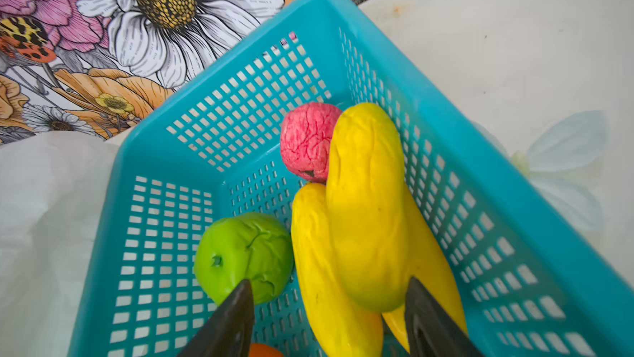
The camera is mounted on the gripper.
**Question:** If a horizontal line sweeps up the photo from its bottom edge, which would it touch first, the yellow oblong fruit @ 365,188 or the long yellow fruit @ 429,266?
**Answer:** The long yellow fruit.

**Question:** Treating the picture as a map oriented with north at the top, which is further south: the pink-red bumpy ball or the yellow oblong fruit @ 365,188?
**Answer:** The yellow oblong fruit.

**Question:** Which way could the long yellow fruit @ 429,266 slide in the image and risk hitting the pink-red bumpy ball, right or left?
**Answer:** Left.

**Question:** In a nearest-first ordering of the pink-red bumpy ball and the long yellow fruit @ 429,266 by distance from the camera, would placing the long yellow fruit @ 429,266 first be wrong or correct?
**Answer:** Correct.

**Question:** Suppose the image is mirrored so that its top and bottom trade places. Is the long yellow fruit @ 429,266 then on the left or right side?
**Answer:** Right.

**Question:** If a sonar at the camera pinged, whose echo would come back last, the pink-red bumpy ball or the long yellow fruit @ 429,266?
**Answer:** The pink-red bumpy ball.

